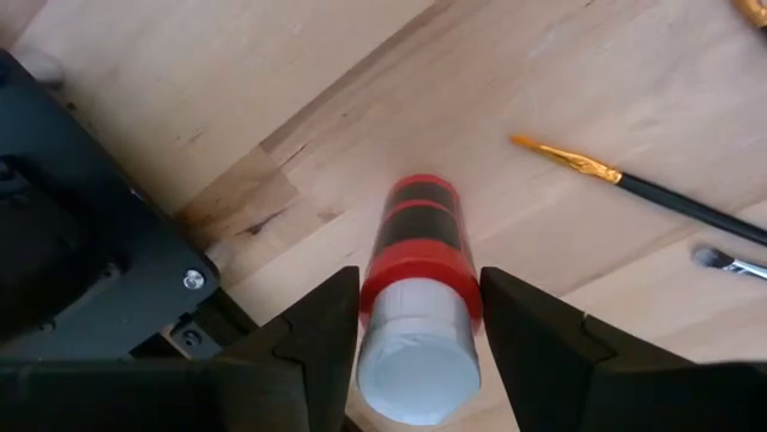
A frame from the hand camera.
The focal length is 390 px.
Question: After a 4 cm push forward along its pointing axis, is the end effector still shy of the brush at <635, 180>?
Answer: Yes.

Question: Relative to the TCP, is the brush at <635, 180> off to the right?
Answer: Yes.

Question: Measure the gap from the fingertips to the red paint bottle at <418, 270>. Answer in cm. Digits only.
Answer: 1.7

